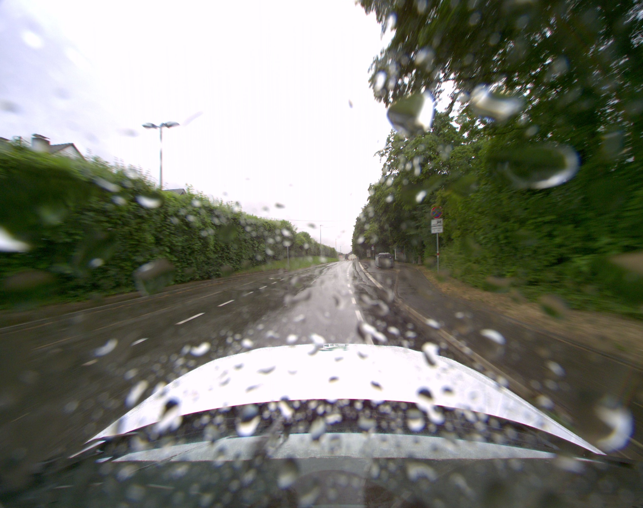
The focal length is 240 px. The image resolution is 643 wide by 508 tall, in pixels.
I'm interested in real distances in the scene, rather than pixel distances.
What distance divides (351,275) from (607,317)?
1433 centimetres

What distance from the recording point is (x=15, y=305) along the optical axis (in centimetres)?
617

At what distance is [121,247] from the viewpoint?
345 inches

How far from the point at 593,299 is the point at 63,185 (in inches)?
509

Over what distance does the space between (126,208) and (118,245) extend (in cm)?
135

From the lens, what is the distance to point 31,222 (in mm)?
6251

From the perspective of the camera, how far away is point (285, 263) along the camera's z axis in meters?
27.6

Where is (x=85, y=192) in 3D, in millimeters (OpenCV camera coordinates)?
(-7234, -1779, 7232)

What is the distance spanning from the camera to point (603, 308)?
4.28m

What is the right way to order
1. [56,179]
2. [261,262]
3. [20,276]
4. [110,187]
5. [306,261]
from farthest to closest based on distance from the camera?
[306,261], [261,262], [110,187], [56,179], [20,276]

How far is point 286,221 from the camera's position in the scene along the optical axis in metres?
30.1

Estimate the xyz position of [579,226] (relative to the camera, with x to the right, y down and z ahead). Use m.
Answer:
(5.84, -0.59, 5.54)

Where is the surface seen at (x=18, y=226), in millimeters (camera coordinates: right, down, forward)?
(-7814, -653, 6122)

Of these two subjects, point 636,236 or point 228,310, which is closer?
point 636,236

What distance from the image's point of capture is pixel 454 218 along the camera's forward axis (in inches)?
448

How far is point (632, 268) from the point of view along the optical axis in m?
3.99

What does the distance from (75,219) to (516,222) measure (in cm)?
1290

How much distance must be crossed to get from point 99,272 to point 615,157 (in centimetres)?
1387

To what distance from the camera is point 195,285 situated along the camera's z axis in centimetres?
1216

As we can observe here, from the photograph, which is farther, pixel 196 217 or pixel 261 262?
pixel 261 262

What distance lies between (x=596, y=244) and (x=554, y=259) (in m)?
1.12

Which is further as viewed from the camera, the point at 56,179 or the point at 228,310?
the point at 228,310

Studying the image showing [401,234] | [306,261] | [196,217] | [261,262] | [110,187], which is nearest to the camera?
[110,187]
